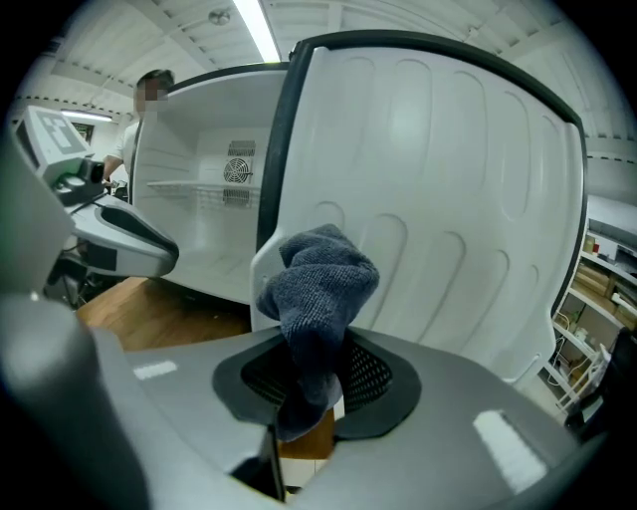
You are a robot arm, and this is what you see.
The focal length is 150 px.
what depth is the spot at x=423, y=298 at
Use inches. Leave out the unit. 5.2
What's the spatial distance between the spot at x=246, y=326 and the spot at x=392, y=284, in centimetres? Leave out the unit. 28.2
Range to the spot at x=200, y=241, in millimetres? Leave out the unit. 441
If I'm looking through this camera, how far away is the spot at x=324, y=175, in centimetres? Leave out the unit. 14.2
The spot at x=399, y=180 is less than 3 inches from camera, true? No.
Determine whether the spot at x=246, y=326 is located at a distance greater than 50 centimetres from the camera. No.
